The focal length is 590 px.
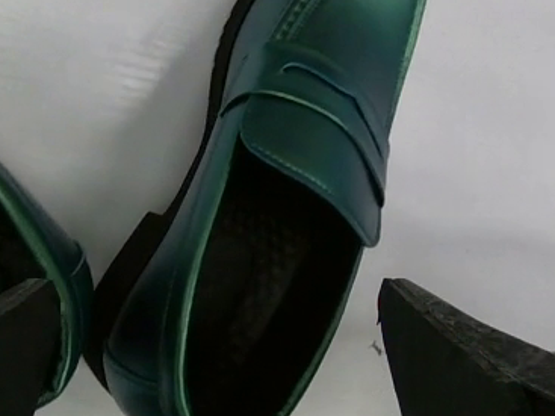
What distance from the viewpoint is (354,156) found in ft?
0.810

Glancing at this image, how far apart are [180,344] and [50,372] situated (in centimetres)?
4.8

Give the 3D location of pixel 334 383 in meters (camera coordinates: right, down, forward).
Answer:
(0.035, 0.109, 0.366)

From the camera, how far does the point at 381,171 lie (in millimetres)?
270

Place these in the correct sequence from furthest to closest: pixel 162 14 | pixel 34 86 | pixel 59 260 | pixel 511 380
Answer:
pixel 162 14
pixel 34 86
pixel 59 260
pixel 511 380

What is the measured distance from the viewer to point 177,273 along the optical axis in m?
0.218

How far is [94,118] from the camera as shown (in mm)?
272

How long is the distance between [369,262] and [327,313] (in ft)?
0.367

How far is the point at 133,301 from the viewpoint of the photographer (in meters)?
0.238

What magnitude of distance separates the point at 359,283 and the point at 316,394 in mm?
72

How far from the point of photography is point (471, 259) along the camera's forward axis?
0.409 m

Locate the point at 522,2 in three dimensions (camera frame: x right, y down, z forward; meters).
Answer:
(0.159, -0.134, 0.398)

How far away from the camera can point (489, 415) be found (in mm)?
89

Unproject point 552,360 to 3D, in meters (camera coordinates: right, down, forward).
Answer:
(0.043, 0.024, 0.094)

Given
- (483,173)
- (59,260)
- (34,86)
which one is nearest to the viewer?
(59,260)

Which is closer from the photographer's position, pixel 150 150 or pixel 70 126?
pixel 70 126

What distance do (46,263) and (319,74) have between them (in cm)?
13.2

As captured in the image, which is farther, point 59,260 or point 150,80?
point 150,80

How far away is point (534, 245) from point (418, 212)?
11.8 cm

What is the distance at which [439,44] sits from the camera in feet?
1.209

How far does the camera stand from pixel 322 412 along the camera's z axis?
365mm

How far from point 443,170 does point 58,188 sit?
0.781ft

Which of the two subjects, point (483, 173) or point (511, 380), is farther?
point (483, 173)
